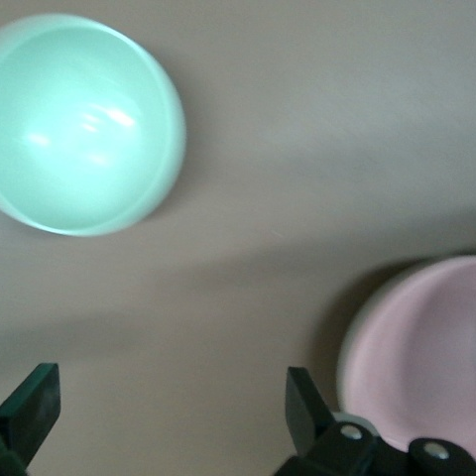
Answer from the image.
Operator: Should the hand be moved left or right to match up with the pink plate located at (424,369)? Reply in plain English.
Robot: Relative to the end effector, the pink plate located at (424,369) falls on the right.
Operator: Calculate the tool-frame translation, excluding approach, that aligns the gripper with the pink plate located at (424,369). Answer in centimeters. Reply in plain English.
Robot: Aligning the claw with the pink plate located at (424,369) in the end effector's frame takes 20.9 centimeters to the right and 6.3 centimeters down.
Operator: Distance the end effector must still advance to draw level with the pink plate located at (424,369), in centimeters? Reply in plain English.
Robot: Measured along the approach axis, the fingertips are short of the pink plate located at (424,369) by 16.4 centimeters.
